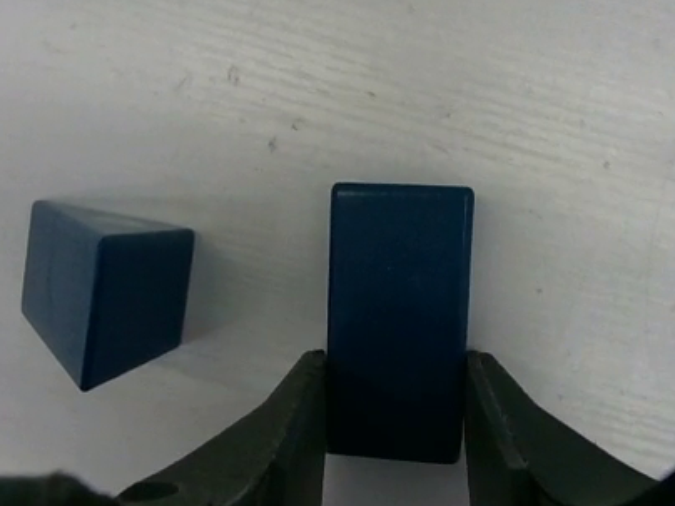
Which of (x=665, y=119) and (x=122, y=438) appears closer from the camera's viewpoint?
(x=665, y=119)

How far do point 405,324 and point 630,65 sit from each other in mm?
71

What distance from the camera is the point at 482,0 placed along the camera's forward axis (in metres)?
0.135

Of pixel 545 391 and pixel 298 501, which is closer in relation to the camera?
pixel 298 501

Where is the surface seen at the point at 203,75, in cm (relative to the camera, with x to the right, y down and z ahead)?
(-2.9, -3.8, 14.7)

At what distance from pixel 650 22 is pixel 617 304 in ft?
0.193

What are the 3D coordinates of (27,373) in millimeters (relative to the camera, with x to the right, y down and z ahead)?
(-73, 29, 162)

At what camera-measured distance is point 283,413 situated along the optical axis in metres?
0.106

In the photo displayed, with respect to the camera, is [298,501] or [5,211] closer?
[298,501]

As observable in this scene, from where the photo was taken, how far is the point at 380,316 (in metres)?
0.139

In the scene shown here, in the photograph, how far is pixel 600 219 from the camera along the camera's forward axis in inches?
5.29

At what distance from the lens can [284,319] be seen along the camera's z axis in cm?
14.9

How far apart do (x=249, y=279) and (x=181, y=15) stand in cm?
5.9

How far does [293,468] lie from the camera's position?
9.4cm

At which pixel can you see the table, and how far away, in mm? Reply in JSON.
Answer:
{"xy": [662, 117], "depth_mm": 130}

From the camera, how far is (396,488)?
0.491 feet

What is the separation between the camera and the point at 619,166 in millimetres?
133

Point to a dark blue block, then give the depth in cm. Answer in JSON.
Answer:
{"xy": [401, 286], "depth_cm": 13.8}

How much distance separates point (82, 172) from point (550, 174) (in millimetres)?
103

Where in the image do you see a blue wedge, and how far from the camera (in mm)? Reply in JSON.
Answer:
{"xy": [111, 286], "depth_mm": 136}
